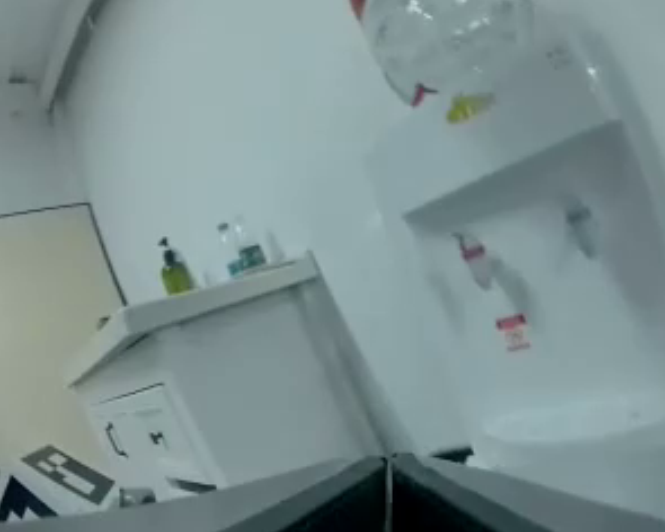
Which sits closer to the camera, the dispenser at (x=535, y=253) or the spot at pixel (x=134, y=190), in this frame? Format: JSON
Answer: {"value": "dispenser at (x=535, y=253)"}
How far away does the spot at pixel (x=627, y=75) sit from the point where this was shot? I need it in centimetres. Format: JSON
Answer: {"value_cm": 42.5}
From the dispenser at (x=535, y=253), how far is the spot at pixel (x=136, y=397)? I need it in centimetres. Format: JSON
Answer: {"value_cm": 85.5}
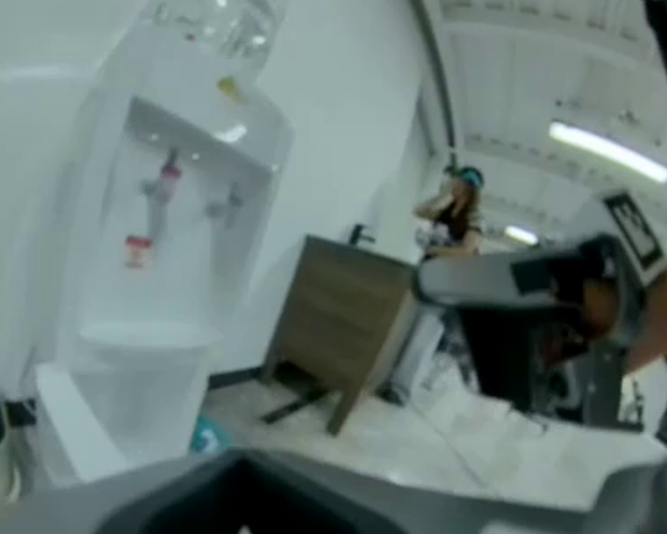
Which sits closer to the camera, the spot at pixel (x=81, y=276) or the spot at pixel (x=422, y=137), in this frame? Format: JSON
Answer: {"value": "spot at pixel (x=81, y=276)"}
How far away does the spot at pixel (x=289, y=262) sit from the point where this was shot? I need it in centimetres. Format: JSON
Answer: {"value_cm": 115.8}
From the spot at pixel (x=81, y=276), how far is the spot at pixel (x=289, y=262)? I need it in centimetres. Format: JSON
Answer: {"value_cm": 94.4}
